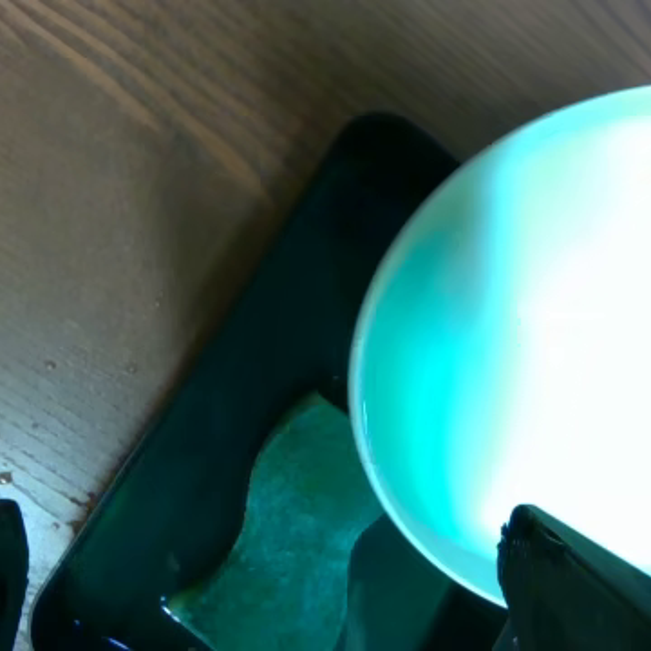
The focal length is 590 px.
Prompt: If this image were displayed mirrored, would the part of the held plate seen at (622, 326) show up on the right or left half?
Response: Left.

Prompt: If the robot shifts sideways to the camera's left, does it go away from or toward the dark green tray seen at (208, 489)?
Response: Toward.

